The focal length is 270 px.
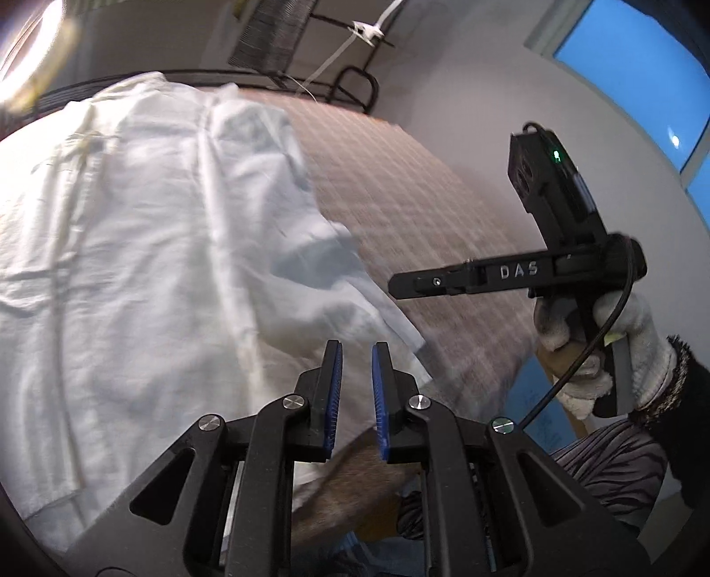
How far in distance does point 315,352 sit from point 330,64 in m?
1.715

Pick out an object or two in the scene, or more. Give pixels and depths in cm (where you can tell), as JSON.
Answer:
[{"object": "dark metal rack", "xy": [275, 37]}, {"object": "white shirt", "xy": [146, 248], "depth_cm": 15.7}]

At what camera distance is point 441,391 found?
200 millimetres

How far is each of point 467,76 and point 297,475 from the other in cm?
145.3

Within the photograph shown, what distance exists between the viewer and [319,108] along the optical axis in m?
0.488

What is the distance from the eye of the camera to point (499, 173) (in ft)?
3.111

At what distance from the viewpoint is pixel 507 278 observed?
12.5 centimetres

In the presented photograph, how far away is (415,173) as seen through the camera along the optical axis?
453 mm

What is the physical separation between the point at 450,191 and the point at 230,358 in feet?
1.579

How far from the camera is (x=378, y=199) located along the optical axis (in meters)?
0.331

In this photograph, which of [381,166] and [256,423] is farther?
[381,166]

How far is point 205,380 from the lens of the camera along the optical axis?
13.2 cm

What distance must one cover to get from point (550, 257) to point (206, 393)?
19.8 cm

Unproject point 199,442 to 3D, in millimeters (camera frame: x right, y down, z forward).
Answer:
(-42, 43, 55)

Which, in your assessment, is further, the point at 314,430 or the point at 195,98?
the point at 195,98

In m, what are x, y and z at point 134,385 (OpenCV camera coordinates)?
(-0.123, 0.057, 0.107)

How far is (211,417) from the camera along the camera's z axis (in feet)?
0.217

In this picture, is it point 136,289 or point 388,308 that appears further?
point 388,308
